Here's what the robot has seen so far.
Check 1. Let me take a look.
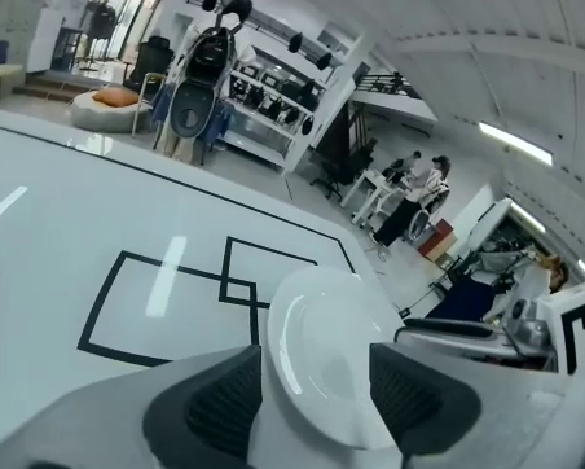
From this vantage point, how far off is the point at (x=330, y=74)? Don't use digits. two hundred sixty-three centimetres
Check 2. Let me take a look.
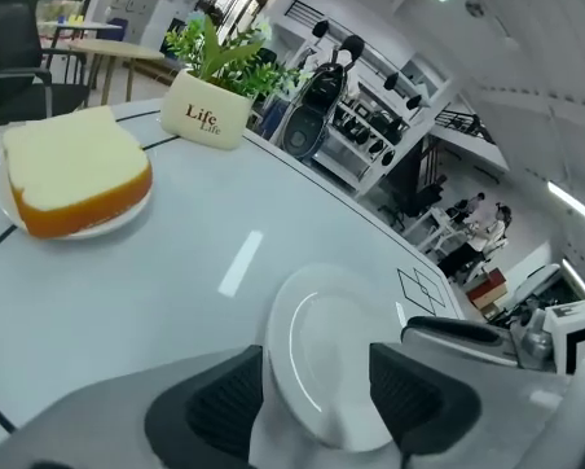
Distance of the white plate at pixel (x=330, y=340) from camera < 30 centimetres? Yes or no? yes
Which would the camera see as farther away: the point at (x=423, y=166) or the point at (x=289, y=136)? the point at (x=423, y=166)
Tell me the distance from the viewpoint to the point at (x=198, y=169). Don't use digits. twenty-two centimetres
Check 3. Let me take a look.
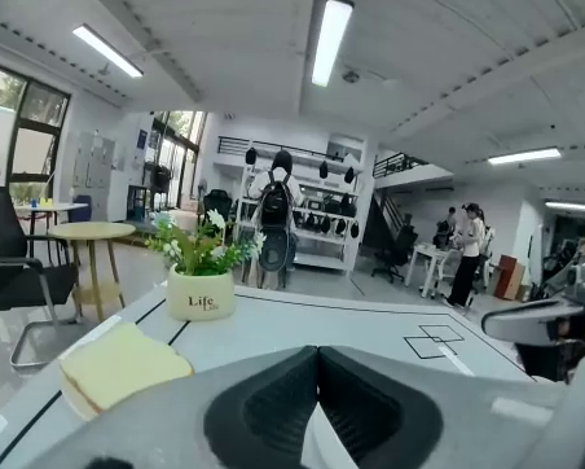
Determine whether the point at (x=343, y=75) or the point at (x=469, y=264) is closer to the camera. the point at (x=343, y=75)
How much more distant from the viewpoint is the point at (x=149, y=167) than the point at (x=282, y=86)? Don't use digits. one hundred seventy-eight centimetres
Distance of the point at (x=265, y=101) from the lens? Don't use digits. three hundred thirty-two centimetres
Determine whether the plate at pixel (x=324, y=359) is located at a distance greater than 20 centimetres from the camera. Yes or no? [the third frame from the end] no
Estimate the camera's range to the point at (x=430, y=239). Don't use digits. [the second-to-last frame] two hundred fifty-nine centimetres
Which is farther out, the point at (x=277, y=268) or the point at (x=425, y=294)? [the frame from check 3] the point at (x=425, y=294)
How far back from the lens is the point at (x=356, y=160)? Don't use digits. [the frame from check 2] three hundred sixty-two centimetres
